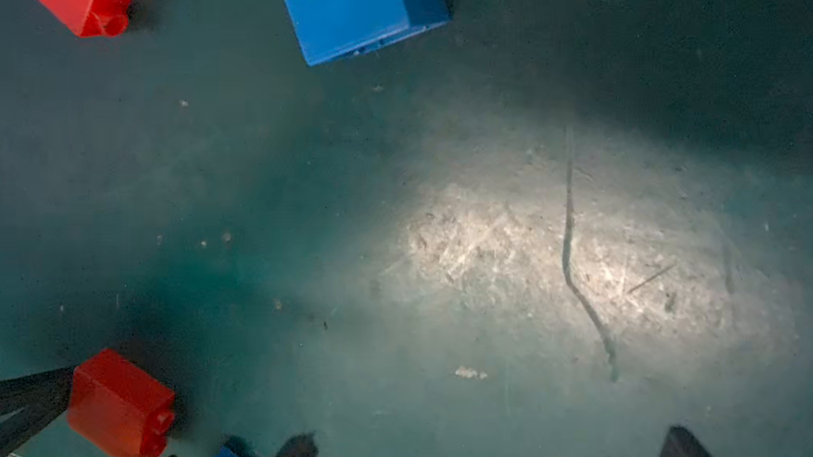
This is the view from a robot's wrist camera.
compared to the small red plastic brick near (122, 404), the blue plastic brick near (370, 1) is more to the right in this shot.
The way the small red plastic brick near (122, 404) must go, vertically in the frame, to land at the blue plastic brick near (370, 1) is up.
the blue plastic brick near (370, 1) is the destination; in depth from the camera, the small red plastic brick near (122, 404) goes closer
